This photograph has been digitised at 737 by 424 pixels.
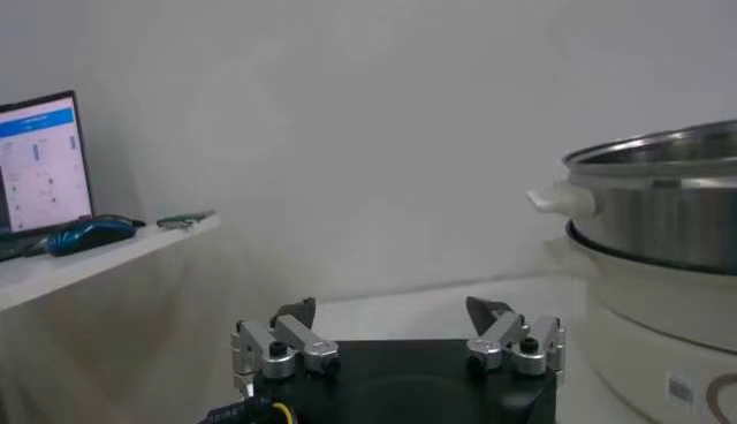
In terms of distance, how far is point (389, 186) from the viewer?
25.99 inches

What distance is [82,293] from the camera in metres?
0.793

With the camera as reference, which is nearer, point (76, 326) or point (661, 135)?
point (661, 135)

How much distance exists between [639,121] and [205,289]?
2.700ft

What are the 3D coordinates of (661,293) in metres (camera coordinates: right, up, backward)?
(0.209, -0.056, -0.270)

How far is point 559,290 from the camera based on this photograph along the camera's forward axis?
0.572 meters

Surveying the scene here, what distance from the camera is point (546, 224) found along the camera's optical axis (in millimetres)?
637

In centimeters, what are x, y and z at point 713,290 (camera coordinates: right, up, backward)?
(22.1, -4.9, -24.3)

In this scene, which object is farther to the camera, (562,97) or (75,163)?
(75,163)

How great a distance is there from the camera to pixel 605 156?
1.348 feet

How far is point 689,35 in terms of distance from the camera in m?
0.558

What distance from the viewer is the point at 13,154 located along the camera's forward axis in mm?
668

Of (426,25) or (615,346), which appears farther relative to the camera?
(426,25)

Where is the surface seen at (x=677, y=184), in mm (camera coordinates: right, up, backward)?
(199, 20, -244)

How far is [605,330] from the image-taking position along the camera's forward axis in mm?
334

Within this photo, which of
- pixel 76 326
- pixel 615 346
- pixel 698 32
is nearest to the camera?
pixel 615 346

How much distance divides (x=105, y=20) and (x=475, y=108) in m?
0.675

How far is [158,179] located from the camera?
71.8 cm

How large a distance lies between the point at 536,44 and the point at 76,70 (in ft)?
2.683

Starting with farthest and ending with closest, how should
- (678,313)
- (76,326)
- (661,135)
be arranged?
(76,326), (661,135), (678,313)

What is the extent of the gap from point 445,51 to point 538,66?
0.149 metres

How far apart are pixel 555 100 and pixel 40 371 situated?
1198mm

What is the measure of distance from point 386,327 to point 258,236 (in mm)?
305
